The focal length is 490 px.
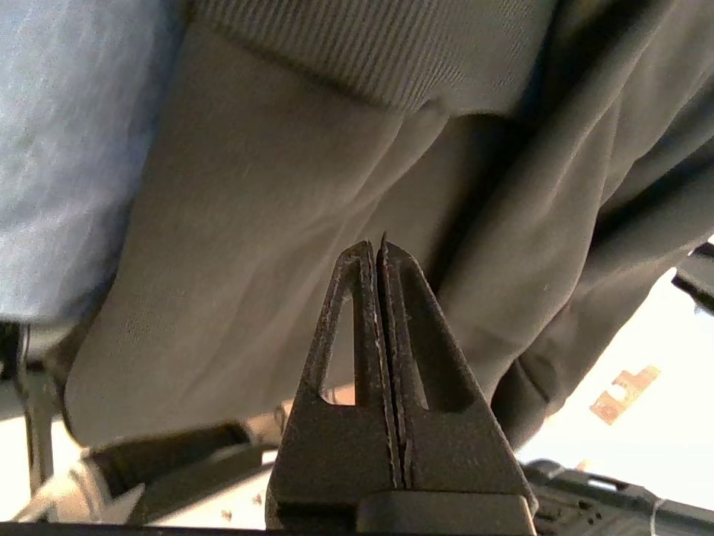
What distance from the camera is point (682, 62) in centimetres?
22.0

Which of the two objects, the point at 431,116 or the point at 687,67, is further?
the point at 687,67

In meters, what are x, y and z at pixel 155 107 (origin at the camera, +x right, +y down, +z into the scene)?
(-0.064, -0.051, 0.151)

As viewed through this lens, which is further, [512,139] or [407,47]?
[512,139]

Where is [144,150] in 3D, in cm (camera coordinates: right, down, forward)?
(-7.1, -3.9, 15.8)

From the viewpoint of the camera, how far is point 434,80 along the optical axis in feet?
0.462

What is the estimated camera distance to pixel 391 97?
0.445 ft

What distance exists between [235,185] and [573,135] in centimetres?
11.6

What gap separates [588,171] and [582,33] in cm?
5.2

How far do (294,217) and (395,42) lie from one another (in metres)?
0.058

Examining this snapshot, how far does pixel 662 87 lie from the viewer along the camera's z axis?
22.1 cm

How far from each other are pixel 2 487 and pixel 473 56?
73.4cm

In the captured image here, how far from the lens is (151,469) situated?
0.398 metres

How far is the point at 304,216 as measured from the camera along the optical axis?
0.155m

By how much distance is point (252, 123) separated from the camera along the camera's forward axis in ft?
0.448

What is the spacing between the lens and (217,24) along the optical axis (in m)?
0.119

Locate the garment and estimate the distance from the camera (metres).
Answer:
[271, 222], 0.154 metres

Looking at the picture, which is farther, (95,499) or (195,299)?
(95,499)
